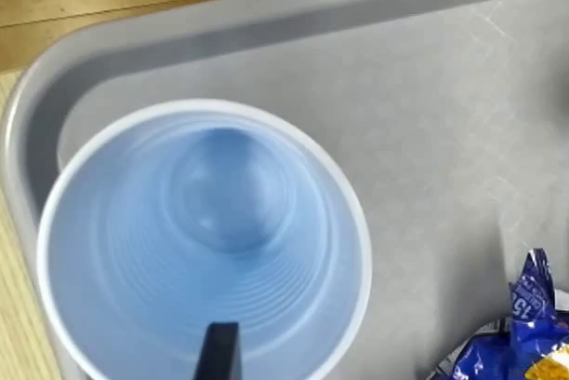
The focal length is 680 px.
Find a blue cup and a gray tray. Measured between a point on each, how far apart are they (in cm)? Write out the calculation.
Blue cup: at (205, 229), depth: about 30.6 cm
Gray tray: at (449, 61), depth: about 29.3 cm
Difference in the image plane: about 12.9 cm
Depth difference = 30.6 - 29.3 = 1.3 cm
Straight-line distance = sqrt(difference in the image plane^2 + depth difference^2) = sqrt(12.9^2 + 1.3^2) = 13.0 cm
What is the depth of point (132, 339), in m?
0.22
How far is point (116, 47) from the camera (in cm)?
27.1
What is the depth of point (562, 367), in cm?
26.8
